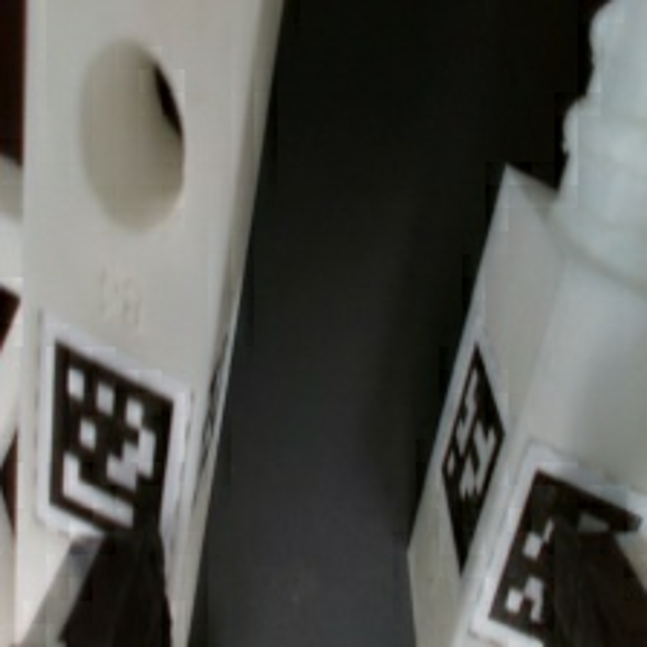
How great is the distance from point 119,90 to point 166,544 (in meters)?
0.045

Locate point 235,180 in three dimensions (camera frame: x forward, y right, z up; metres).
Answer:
(0.067, -0.014, 0.011)

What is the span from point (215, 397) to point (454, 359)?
54 millimetres

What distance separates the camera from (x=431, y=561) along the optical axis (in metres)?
0.095

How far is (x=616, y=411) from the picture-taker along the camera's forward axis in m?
0.071

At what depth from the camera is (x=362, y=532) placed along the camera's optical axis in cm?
11.9

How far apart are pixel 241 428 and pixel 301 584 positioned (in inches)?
1.23

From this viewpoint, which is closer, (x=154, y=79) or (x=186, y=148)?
(x=186, y=148)

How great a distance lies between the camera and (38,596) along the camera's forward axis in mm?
90

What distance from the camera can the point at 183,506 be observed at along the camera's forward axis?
8.2 cm

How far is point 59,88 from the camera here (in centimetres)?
6.5

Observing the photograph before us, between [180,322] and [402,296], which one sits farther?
[402,296]

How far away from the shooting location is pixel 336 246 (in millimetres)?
101

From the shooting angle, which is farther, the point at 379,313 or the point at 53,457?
the point at 379,313

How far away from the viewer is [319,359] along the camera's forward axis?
0.108 meters

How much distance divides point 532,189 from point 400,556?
6.4cm

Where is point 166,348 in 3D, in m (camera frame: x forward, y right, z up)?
(0.074, -0.026, -0.003)

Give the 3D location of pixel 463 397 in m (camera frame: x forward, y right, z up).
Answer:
(0.089, 0.026, -0.009)

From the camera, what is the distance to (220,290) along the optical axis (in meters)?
0.072

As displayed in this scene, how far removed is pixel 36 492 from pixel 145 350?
2.9cm

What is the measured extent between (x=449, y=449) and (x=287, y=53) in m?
0.056
